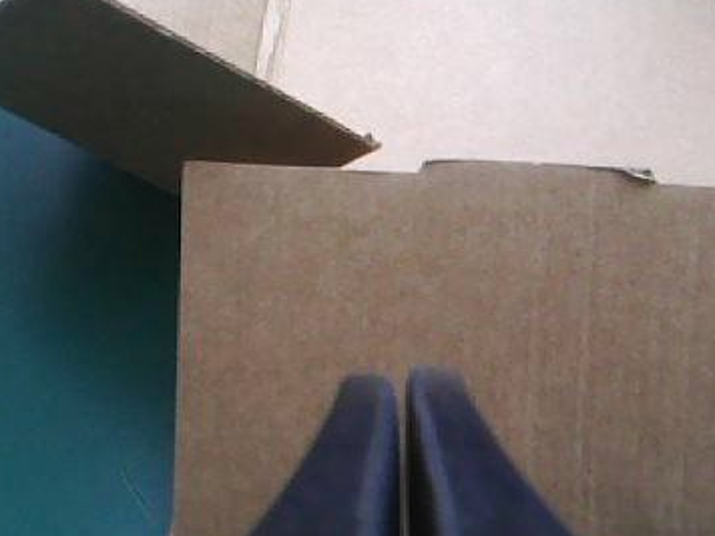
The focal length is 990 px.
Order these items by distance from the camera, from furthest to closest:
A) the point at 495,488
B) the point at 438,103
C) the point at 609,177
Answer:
the point at 438,103
the point at 609,177
the point at 495,488

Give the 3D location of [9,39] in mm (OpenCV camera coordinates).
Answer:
(-87, -58, 250)

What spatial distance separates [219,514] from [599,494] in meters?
0.098

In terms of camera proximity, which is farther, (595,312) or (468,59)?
(468,59)

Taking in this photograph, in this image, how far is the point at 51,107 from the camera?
0.920 ft

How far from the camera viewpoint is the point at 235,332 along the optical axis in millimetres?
257

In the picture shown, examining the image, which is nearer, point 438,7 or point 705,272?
point 705,272

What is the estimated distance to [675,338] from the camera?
25.2cm

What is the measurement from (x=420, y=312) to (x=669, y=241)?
6.5 centimetres

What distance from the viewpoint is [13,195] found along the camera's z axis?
1.107ft

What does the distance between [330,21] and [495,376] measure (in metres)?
0.168

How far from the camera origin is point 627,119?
337 mm

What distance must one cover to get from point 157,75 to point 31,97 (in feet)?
0.145

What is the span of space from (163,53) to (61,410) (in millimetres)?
113

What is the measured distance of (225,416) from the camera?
26.1 centimetres

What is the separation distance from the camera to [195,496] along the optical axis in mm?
268

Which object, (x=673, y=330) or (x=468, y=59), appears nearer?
(x=673, y=330)

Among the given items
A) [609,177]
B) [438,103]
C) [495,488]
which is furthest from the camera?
[438,103]

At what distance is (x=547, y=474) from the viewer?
0.258m

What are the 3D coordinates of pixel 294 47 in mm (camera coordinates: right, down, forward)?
(-23, -81, 357)

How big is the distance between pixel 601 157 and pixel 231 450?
15.6 cm

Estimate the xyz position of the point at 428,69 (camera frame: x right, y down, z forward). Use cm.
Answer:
(2.6, -7.2, 35.2)

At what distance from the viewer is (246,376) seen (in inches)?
10.18
